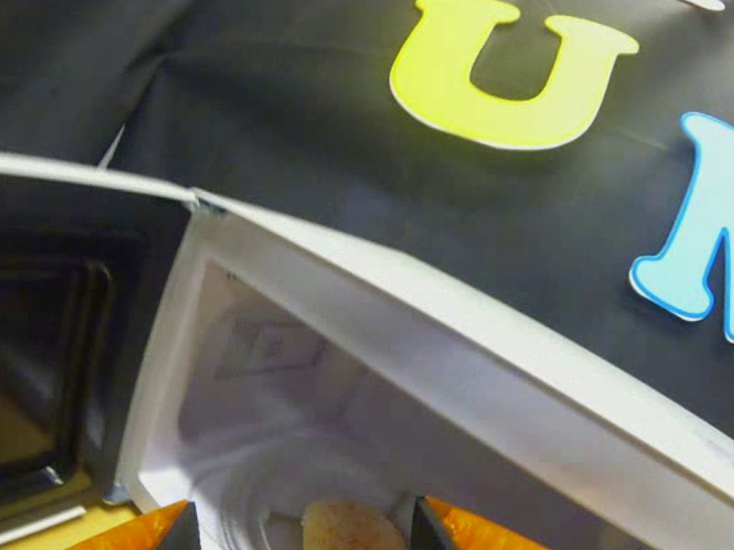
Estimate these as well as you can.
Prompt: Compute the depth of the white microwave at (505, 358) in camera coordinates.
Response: 12 centimetres

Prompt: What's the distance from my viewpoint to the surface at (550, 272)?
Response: 48 centimetres

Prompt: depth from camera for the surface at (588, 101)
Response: 45 centimetres

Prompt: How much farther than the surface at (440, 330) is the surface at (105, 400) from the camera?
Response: 6 centimetres

